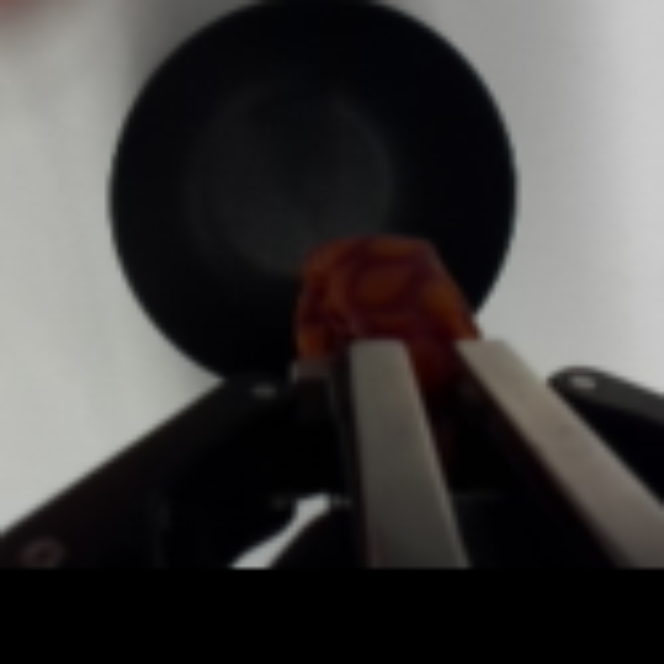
Tell me how far into the scene the black bowl near (225, 172) sits, measured from the camera. Measure in metres. Format: JSON
=> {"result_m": 0.316}
What's the depth to the spot at (555, 310), in metres? Format: JSON
=> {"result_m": 0.373}
Distance of the black bowl near (225, 172) relative to the spot at (501, 162), in metres? Format: JSON
=> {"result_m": 0.131}
Give me the range from the camera to the spot at (124, 310). Measure in metres. Format: JSON
=> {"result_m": 0.335}
Tell me the distance from the viewpoint to the spot at (501, 162). Measure in metres. Format: JSON
=> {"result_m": 0.285}
What distance separates the spot at (172, 231) from the camera, in metres? Format: JSON
=> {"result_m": 0.300}
Can you tell how far the spot at (289, 151) is from the camera, in metres? Format: JSON
=> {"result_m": 0.319}
What's the camera depth reading for the spot at (7, 77), in metres? Format: JSON
=> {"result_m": 0.291}
